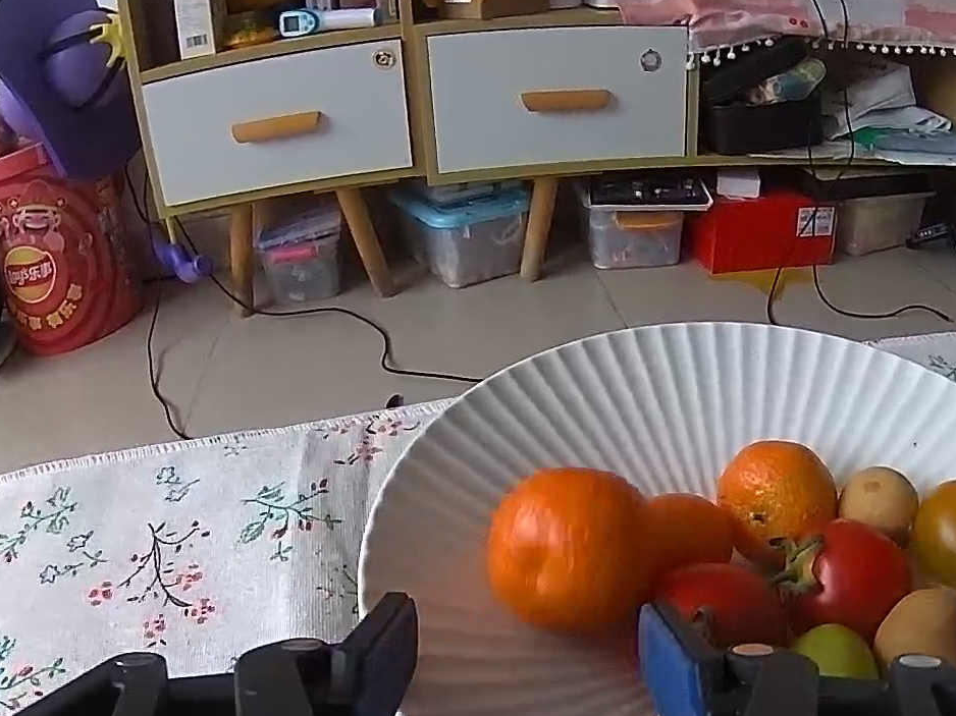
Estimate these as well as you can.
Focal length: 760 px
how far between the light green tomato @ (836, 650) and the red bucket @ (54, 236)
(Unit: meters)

About 1.160 m.

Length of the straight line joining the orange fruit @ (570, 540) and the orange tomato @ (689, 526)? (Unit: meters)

About 0.041 m.

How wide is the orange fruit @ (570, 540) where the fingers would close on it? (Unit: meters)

About 0.039 m.

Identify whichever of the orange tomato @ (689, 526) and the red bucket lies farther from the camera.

The red bucket.

